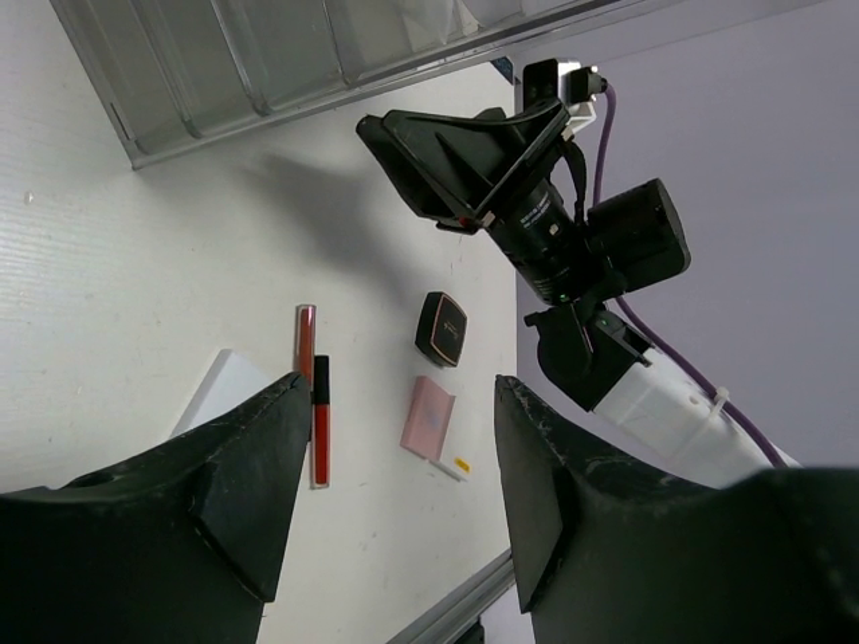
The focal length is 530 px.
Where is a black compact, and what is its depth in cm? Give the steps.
Position in the image: (439, 338)
Edges: (434, 363), (449, 296)
Span in the image = √((449 - 434)² + (363 - 296)²) = 69 px
True span ≈ 7.2 cm
Depth = focal length · true span / span in the image = 530 · 7.2 / 69 = 55.3 cm
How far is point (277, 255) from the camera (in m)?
0.388
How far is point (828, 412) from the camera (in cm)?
61.0
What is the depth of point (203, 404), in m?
0.325
